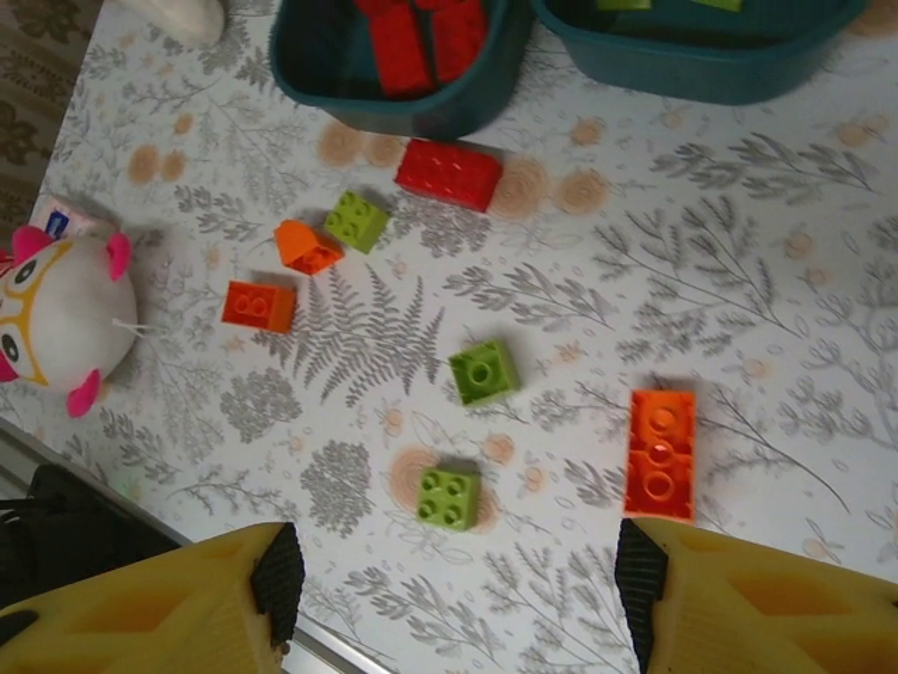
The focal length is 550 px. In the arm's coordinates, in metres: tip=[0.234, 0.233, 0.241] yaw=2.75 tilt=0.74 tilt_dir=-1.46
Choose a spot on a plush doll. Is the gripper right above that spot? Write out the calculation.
Plush doll: pixel (56, 323)
Going straight down, the gripper lands at: (624, 474)
Gap right in the picture: about -0.380 m
Gap up in the picture: about 0.108 m
Picture right, in the arm's axes = (cos(yaw), sin(yaw)) = (cos(2.75), sin(2.75)) = (-0.924, 0.382)
Picture up, in the arm's axes = (-sin(yaw), cos(yaw)) = (-0.382, -0.924)
Move = gap right * picture right + gap up * picture up = -0.380 * (-0.924, 0.382) + 0.108 * (-0.382, -0.924) = (0.310, -0.245) m
Target = tip + move = (0.234, 0.233) + (0.310, -0.245) = (0.544, -0.012) m
Distance to move = sqrt(0.310^2 + (-0.245)^2) = 0.395 m
Lined up (within 0.02 m)? 0.395 >= 0.02, so no
